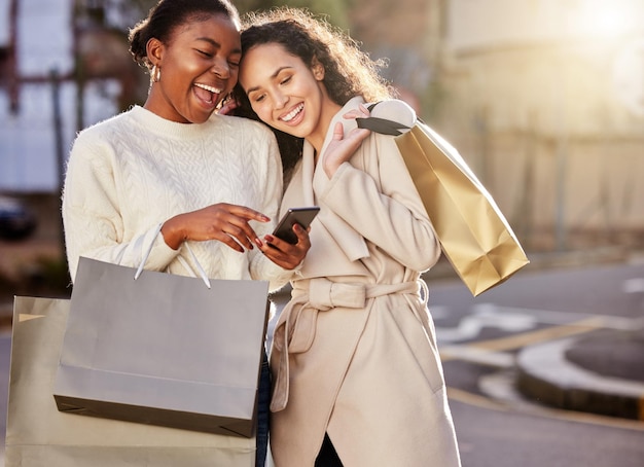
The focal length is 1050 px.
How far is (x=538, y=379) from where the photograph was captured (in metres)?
8.12

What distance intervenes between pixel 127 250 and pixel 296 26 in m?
0.92

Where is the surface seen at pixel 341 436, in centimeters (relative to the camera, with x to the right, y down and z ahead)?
(5, 56, 290)

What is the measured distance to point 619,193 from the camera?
30016 mm

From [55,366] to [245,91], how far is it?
3.31 ft

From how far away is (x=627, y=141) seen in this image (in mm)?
29984

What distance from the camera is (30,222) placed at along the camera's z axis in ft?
55.4

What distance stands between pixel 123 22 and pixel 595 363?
12078 mm

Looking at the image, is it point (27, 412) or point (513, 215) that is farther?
point (513, 215)

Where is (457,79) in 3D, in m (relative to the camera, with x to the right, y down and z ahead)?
(3.94, -4.47, 30.53)

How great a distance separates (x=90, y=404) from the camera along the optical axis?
2.50 metres

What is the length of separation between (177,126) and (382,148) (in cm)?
57

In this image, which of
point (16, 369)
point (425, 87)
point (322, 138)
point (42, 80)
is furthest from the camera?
point (425, 87)

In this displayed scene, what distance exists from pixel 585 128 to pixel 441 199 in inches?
1098

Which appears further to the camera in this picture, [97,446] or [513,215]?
[513,215]

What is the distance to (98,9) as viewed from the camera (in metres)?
18.8

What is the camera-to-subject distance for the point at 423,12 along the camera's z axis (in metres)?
31.5

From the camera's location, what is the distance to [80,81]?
14812 mm

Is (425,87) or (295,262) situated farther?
(425,87)

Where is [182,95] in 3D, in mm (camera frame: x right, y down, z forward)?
(-375, -372, 2820)

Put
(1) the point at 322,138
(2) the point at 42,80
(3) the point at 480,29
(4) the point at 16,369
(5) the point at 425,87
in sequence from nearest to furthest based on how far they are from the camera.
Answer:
1. (4) the point at 16,369
2. (1) the point at 322,138
3. (2) the point at 42,80
4. (5) the point at 425,87
5. (3) the point at 480,29

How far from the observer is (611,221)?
2947 cm

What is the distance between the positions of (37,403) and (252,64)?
112 cm
